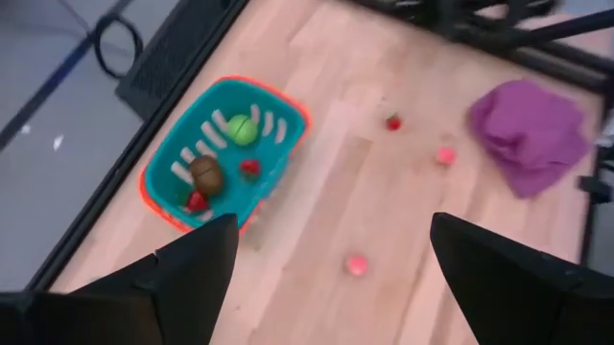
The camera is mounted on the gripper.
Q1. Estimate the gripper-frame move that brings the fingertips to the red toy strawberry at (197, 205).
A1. Measured from the fingertips in the gripper's own frame, the red toy strawberry at (197, 205) lies 0.182 meters to the left, 0.149 meters down and 0.332 meters forward.

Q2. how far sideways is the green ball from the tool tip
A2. For the fingers to line up with the green ball, the hand should shift 0.119 meters to the left.

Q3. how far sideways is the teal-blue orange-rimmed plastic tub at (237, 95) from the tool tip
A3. For the fingers to line up with the teal-blue orange-rimmed plastic tub, the hand should shift 0.124 meters to the left.

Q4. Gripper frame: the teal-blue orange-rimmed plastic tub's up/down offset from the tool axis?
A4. Looking through the wrist camera, the vertical separation between the gripper's forward line and the teal-blue orange-rimmed plastic tub is 0.007 meters up.

